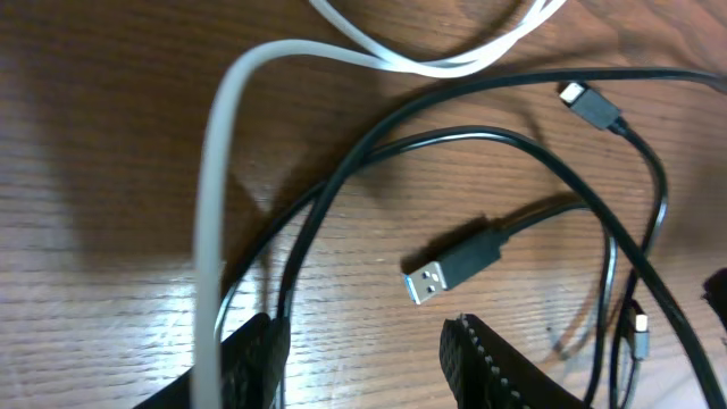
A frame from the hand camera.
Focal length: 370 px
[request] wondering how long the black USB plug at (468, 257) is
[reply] 1.7 inches
